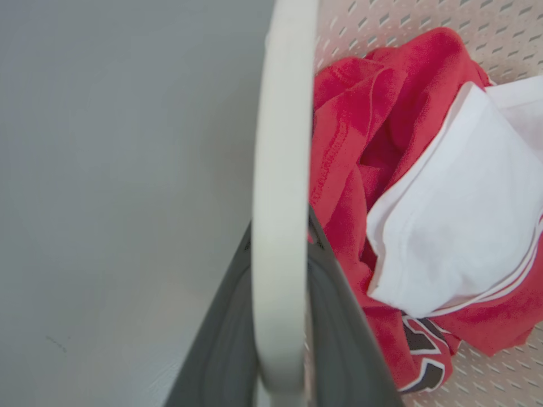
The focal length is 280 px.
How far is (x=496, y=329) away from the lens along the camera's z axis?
16.9 centimetres

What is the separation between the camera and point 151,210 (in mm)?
194

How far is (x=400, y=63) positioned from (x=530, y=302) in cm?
17.5

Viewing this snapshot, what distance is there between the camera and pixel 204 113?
0.195 m

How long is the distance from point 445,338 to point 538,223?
9.5 cm

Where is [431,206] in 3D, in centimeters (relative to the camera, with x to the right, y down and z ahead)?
(8.6, 0.1, 14.6)

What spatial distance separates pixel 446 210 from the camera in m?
0.150

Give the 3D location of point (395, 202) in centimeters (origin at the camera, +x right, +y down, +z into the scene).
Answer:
(6.1, -0.1, 13.5)

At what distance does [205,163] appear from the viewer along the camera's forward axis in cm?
19.7

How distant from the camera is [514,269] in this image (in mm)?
163

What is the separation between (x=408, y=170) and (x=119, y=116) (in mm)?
184

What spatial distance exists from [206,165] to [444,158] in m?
0.148

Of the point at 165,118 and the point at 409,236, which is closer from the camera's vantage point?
the point at 409,236

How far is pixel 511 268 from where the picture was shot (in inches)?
6.39

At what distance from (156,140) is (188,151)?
2.3 cm

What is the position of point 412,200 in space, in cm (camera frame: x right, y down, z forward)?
(7.1, -0.2, 13.8)

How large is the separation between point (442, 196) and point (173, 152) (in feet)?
0.567

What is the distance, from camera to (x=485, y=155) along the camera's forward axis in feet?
0.471

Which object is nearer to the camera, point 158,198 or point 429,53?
point 429,53

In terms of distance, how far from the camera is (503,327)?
0.169 meters
